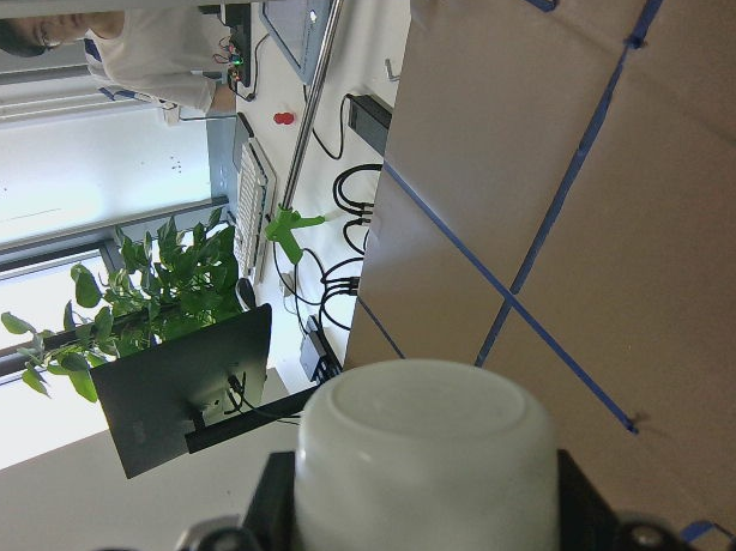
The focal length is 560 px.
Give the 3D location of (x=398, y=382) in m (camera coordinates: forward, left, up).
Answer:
(0.131, -0.007, -0.025)

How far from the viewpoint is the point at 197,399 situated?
1099 millimetres

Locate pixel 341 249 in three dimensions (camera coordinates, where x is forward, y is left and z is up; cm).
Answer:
(100.4, 4.9, 4.6)

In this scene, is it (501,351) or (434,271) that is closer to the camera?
(501,351)

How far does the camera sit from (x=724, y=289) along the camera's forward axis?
359 mm

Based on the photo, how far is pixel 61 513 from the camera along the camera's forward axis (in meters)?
2.212

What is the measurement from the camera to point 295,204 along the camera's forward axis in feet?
3.762

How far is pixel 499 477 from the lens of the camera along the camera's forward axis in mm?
106

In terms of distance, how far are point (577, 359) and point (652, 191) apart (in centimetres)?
17.2

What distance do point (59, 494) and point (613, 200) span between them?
2.515m

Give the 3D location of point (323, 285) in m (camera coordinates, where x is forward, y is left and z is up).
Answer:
(1.123, 0.090, -0.021)

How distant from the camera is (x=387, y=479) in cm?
10.4

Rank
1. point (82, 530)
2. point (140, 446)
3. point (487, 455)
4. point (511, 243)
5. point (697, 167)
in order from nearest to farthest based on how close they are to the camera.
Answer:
point (487, 455), point (697, 167), point (511, 243), point (140, 446), point (82, 530)

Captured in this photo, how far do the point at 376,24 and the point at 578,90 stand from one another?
15.39 inches

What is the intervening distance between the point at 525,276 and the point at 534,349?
74mm

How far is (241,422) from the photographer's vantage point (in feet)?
3.747

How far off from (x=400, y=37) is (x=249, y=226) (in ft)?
2.451

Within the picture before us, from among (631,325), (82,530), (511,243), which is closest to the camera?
(631,325)

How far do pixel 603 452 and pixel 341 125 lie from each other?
1.961ft

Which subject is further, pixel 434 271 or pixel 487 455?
pixel 434 271

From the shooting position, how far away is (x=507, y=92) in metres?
0.473

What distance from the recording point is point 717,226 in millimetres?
353

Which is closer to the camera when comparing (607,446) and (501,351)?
(607,446)
